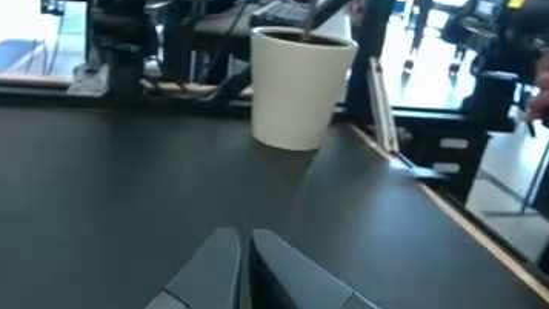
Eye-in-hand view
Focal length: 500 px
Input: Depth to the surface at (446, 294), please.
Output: Around 41.3 cm.
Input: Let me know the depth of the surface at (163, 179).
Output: 52.0 cm from the camera.
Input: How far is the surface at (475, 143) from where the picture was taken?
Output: Its depth is about 88.8 cm.
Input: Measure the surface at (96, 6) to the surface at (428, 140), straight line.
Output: About 55.9 cm apart.
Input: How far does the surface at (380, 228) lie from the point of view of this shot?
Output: 49.8 cm or so.
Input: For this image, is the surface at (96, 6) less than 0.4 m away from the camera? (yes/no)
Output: No
